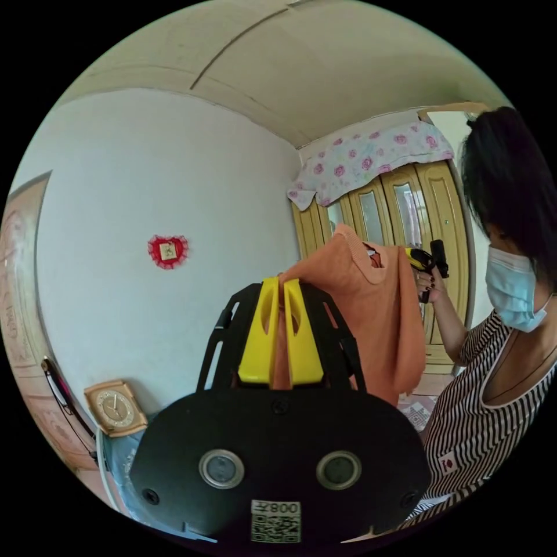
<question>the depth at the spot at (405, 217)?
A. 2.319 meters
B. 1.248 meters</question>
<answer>B</answer>
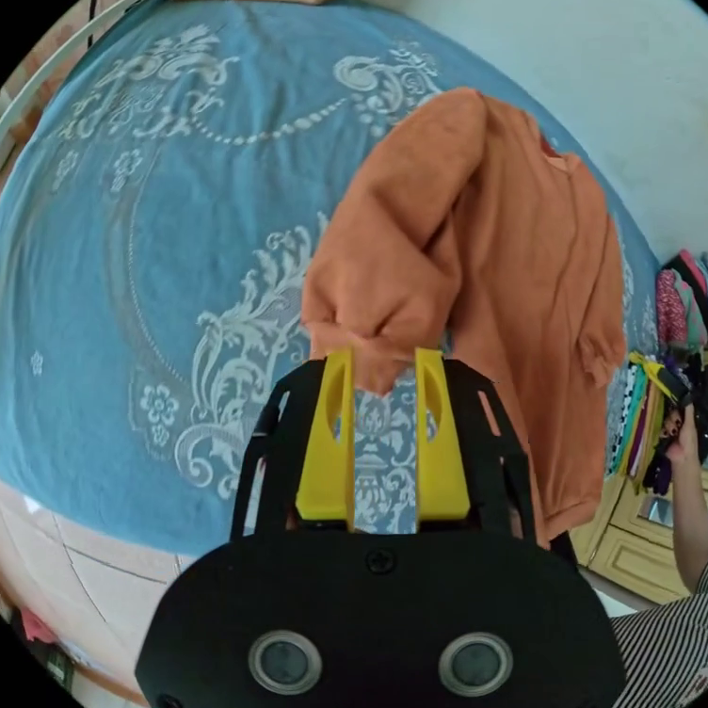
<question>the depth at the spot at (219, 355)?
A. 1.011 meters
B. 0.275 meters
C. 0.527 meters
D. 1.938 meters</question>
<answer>B</answer>
